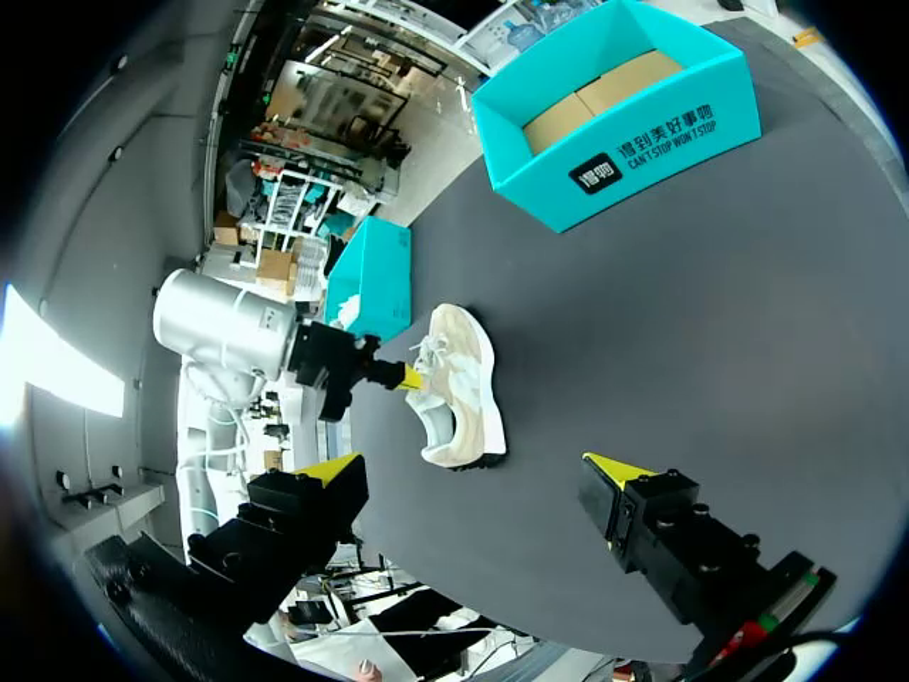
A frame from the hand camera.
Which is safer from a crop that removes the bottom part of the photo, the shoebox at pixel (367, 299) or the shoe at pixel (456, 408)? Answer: the shoebox
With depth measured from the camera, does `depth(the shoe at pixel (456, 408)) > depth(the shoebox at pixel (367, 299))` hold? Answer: no
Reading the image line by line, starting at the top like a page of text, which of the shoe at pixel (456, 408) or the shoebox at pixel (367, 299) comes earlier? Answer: the shoebox
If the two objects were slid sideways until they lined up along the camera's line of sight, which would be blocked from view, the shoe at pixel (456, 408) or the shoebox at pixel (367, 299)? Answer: the shoebox
